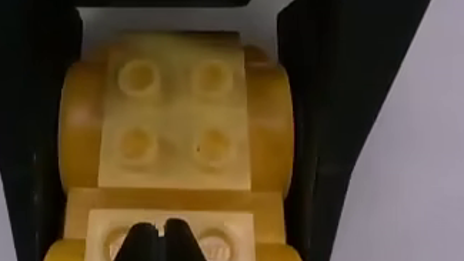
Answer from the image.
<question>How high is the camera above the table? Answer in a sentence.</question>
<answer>It's 5.9 inches up.</answer>
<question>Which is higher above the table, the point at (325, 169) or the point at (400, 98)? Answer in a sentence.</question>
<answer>The point at (325, 169) is higher.</answer>
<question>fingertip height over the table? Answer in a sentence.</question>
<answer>The tips are 2.1 inches up.</answer>
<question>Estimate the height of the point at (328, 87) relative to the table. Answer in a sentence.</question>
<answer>It's 2.0 inches up.</answer>
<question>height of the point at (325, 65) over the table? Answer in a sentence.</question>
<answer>It's 2.1 inches up.</answer>
